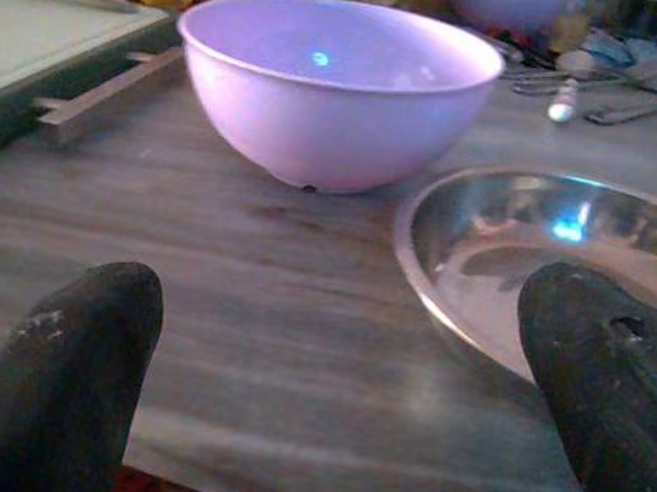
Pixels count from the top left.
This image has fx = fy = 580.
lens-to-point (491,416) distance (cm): 17
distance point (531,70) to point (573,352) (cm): 44
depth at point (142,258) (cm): 21
